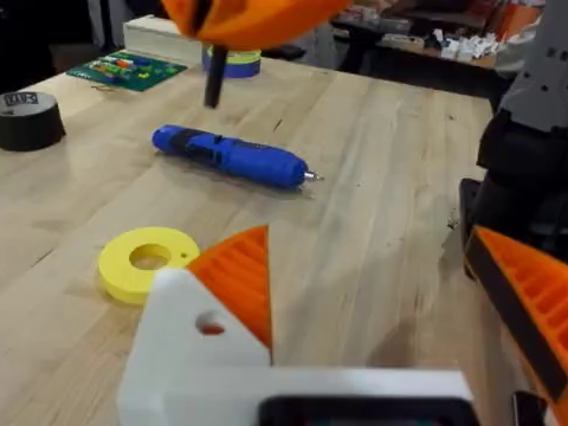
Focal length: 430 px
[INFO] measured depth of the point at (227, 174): 55 cm
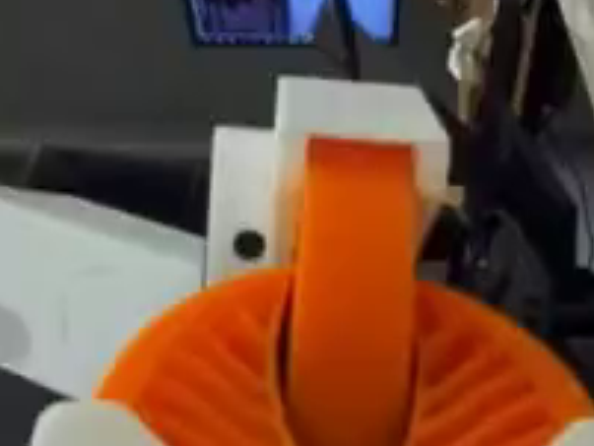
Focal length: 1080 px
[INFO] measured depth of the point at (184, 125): 354 cm
